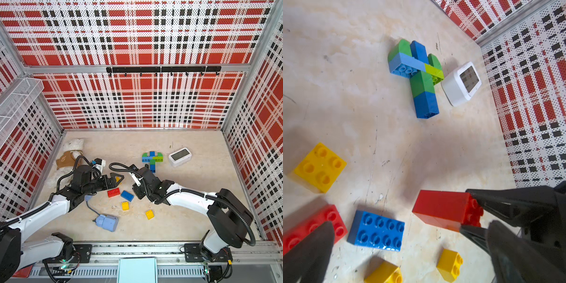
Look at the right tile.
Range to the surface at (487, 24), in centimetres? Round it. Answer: 69 cm
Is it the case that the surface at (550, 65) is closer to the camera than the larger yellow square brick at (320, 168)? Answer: no
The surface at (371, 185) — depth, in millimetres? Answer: 207 mm
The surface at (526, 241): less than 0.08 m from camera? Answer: no
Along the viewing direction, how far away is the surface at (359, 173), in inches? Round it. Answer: 8 in
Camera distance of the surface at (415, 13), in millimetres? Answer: 387 mm
